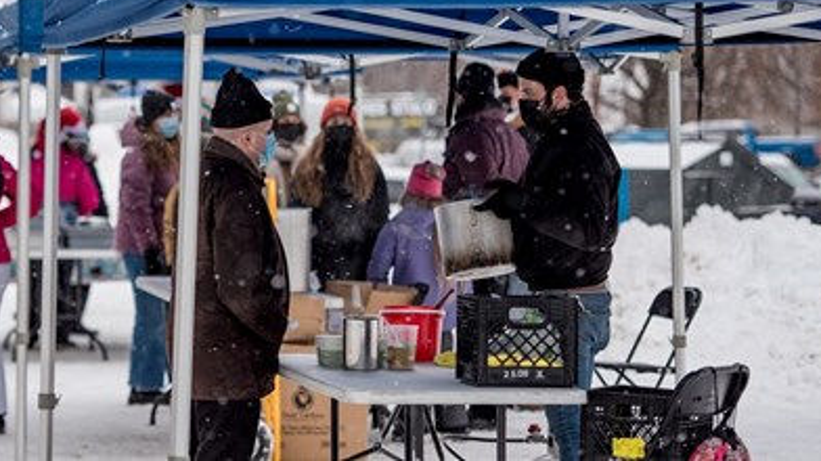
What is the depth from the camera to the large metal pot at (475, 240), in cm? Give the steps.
Edges: (473, 199), (473, 281)
Real span across the line of sight ~ 31.7 cm
Apparent span = 281 - 199 = 82 px
Focal length ~ 2110 px
Depth = focal length * real span / apparent span = 2110 * 31.7 / 82 = 815.7 cm
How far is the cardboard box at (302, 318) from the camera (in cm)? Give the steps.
Edges: (304, 292), (304, 344)
Real span across the line of sight ~ 24.2 cm
Apparent span = 344 - 292 = 52 px
Depth = focal length * real span / apparent span = 2110 * 24.2 / 52 = 982.0 cm
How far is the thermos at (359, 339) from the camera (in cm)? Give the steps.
Edges: (361, 315), (361, 370)
Real span across the line of sight ~ 21.1 cm
Apparent span = 370 - 315 = 55 px
Depth = focal length * real span / apparent span = 2110 * 21.1 / 55 = 809.5 cm
